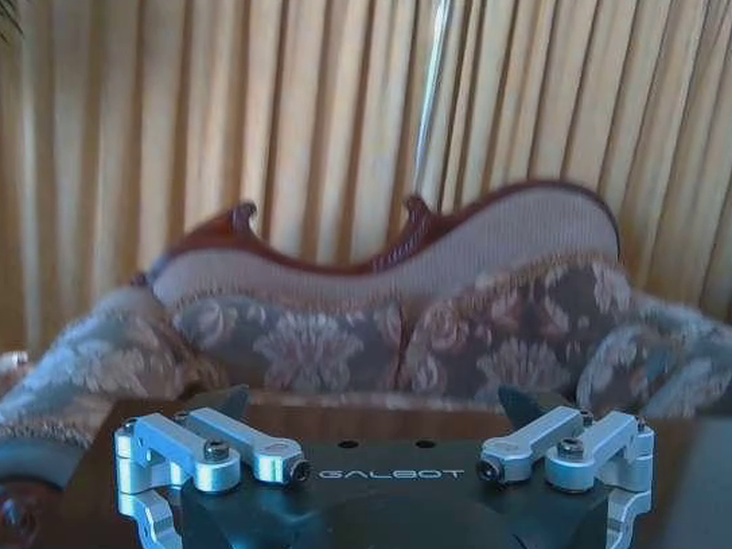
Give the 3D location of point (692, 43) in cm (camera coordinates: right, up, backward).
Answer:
(147.6, 104.6, -242.4)

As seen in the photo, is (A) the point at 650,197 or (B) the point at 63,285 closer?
(B) the point at 63,285

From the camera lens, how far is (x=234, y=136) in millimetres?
2146

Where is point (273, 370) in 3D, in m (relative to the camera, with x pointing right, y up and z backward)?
(-0.261, -0.271, -1.486)

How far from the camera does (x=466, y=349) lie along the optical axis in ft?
5.200

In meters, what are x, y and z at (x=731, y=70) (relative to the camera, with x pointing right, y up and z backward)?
(1.705, 0.953, -2.509)

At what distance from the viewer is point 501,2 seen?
2233 millimetres

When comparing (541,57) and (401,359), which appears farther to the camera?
(541,57)

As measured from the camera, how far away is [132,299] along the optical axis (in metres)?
1.562

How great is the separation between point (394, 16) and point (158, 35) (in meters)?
0.935

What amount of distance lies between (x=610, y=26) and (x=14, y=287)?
277.8cm

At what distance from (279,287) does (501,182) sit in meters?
1.236

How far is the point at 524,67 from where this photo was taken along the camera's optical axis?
232.9 centimetres

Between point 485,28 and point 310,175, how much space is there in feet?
3.179

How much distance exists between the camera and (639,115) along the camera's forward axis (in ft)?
8.101

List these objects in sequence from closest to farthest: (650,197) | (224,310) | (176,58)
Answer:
1. (224,310)
2. (176,58)
3. (650,197)

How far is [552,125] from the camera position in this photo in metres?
2.419

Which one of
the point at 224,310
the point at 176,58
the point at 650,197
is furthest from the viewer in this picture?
the point at 650,197

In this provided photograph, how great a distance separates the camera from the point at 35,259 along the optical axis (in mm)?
2088

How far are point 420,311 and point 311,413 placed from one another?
43.78 inches

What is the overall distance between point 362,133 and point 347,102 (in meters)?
0.141

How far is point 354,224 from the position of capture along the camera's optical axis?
233.1 cm
